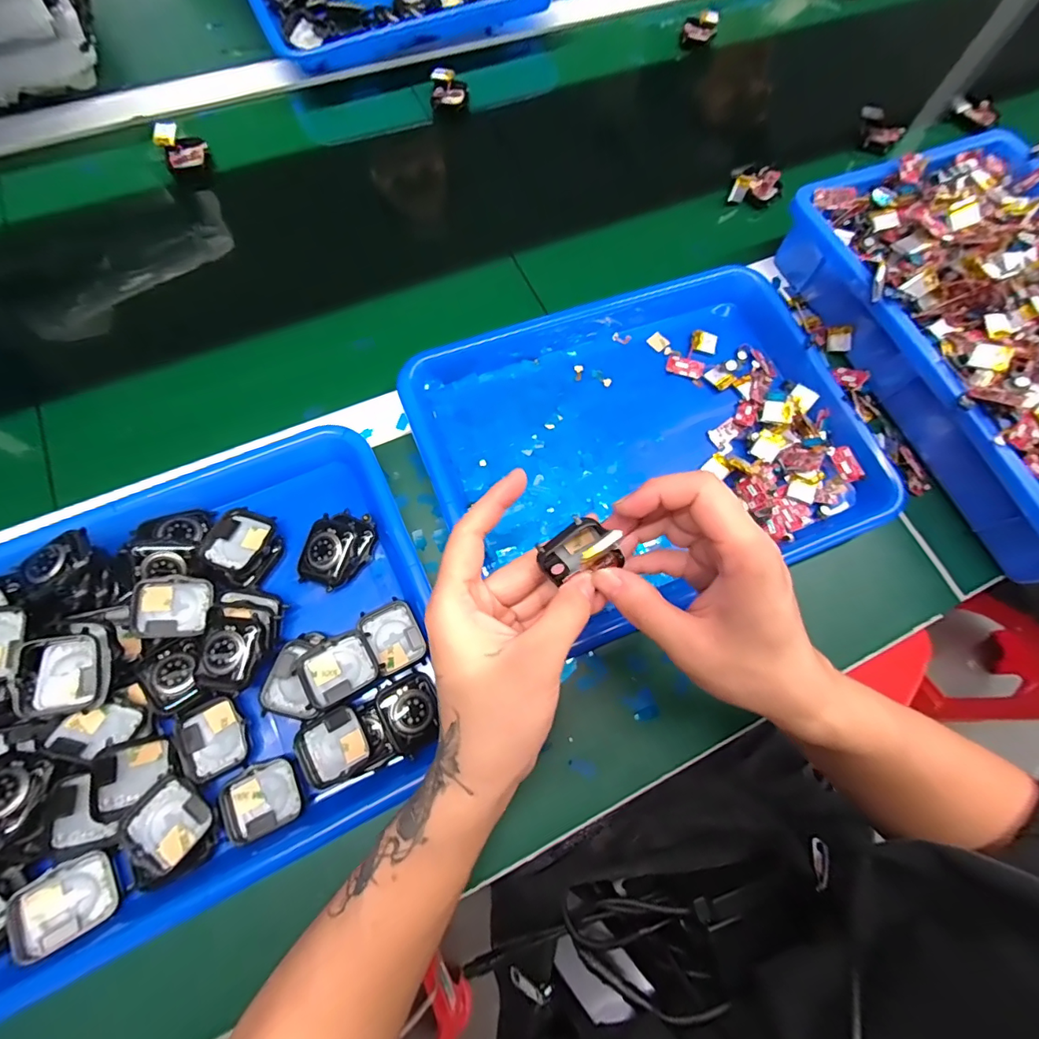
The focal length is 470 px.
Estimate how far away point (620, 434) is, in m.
0.351
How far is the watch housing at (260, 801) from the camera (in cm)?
28.0
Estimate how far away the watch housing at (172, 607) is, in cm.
30.2
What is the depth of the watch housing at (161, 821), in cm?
26.6
